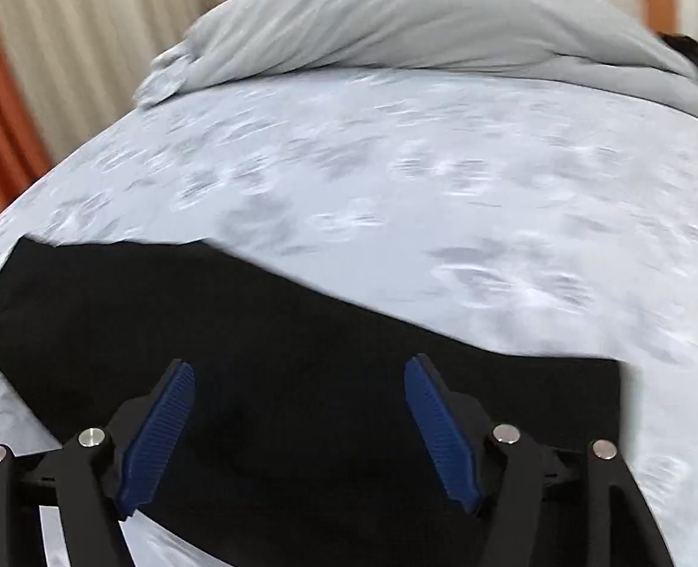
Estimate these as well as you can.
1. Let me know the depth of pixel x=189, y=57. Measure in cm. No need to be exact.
80
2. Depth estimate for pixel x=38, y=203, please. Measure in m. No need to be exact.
0.52
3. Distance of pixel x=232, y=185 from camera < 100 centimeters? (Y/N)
Y
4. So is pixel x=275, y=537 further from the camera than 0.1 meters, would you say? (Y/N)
Y
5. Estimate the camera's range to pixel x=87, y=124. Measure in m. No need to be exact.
1.21
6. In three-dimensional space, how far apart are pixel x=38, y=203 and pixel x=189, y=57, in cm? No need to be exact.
57
